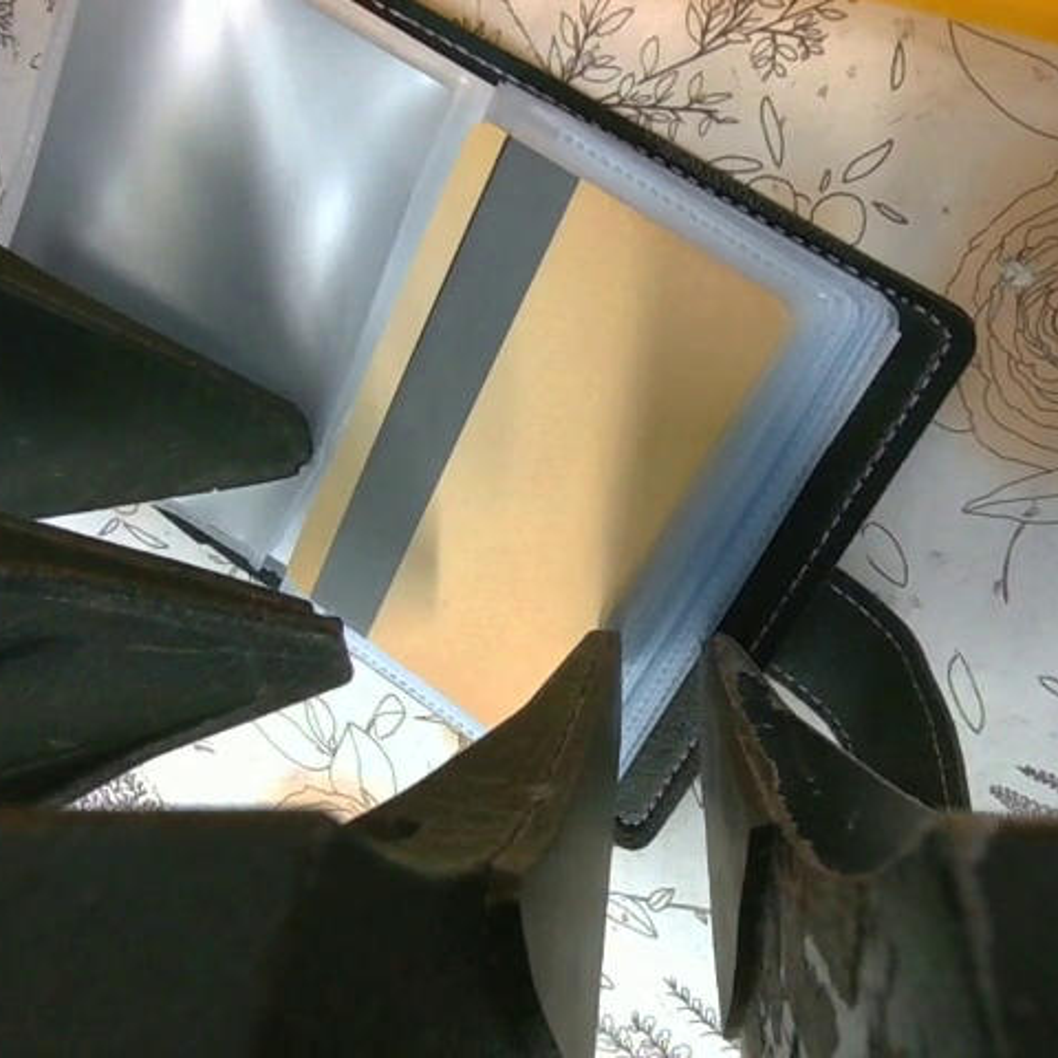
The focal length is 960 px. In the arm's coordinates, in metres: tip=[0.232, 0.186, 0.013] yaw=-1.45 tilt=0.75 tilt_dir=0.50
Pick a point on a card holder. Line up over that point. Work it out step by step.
Card holder: pixel (501, 505)
Spot straight below the gripper: (662, 653)
Gap right in the picture ~ -0.026 m
Gap up in the picture ~ 0.022 m
Picture right, in the arm's axes = (cos(yaw), sin(yaw)) = (cos(-1.45), sin(-1.45)) = (0.121, -0.993)
Picture up, in the arm's axes = (-sin(yaw), cos(yaw)) = (0.993, 0.121)
Move = gap right * picture right + gap up * picture up = -0.026 * (0.121, -0.993) + 0.022 * (0.993, 0.121) = (0.019, 0.028) m
Target = tip + move = (0.232, 0.186) + (0.019, 0.028) = (0.251, 0.214) m
Distance to move = sqrt(0.019**2 + 0.028**2) = 0.034 m
Already lined up (within 0.02 m)? 0.034 >= 0.02, so no
